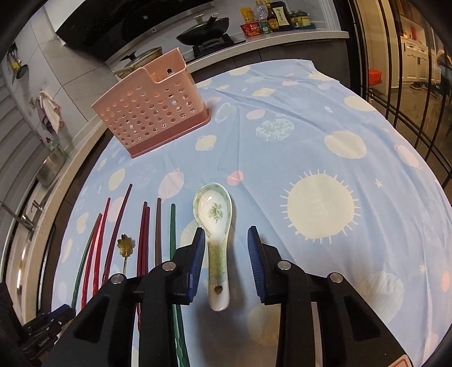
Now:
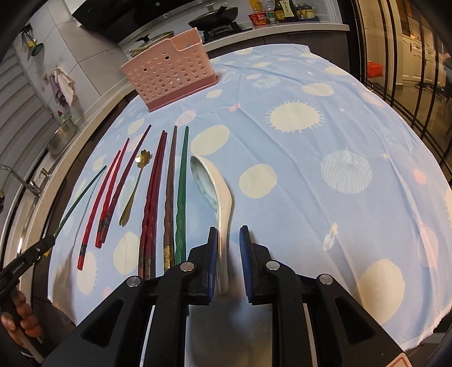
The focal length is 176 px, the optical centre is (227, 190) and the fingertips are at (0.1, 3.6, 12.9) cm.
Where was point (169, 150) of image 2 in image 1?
[153, 241]
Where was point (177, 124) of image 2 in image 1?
[161, 194]
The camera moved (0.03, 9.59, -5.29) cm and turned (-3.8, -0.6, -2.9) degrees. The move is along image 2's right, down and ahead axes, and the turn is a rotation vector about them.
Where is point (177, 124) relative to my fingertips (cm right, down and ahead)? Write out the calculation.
Match in image 1: (161, 194)
Lens distortion: too large to triangulate
Estimated depth ≈ 26.7 cm
Right of the camera ≈ -8.2 cm
Down from the camera ≈ -10.8 cm
From the fingertips = (right, down, depth) − fingertips = (-8.2, -10.8, 26.7) − (0.1, 3.6, 12.9) = (-8.3, -14.4, 13.8) cm
Between the fingers? no
